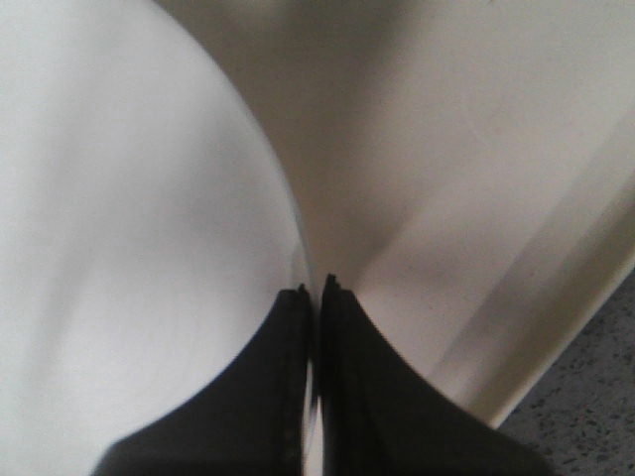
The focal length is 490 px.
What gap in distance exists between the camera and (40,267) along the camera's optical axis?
0.507ft

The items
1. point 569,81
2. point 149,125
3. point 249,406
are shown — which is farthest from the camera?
point 149,125

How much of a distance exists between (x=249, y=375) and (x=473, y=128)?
0.084 metres

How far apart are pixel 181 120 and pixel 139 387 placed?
88 millimetres

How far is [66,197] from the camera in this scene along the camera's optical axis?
5.83 inches

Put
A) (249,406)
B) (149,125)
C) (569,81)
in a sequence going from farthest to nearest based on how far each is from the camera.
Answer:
(149,125), (569,81), (249,406)

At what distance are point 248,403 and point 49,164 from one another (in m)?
0.113

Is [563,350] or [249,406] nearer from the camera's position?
[249,406]

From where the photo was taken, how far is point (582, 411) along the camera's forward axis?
14.3cm

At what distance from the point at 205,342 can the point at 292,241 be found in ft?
0.142

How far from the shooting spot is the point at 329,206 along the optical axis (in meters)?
0.136

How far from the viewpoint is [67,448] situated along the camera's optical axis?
17.0 centimetres

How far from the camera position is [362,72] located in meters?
0.126

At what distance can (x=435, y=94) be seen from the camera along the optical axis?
123 millimetres

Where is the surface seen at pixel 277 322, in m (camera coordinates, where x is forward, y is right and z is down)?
(0.101, -0.008, 0.022)

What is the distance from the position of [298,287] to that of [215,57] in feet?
0.223

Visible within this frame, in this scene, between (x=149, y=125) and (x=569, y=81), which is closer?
(x=569, y=81)

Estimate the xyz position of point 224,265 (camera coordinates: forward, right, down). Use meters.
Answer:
(0.145, -0.028, 0.015)

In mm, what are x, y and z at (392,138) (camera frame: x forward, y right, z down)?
(128, 19, -20)

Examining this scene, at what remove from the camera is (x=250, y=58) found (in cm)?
12.9

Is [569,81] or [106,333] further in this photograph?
[106,333]

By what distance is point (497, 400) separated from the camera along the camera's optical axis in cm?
14.3

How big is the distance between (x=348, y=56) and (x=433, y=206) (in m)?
0.045
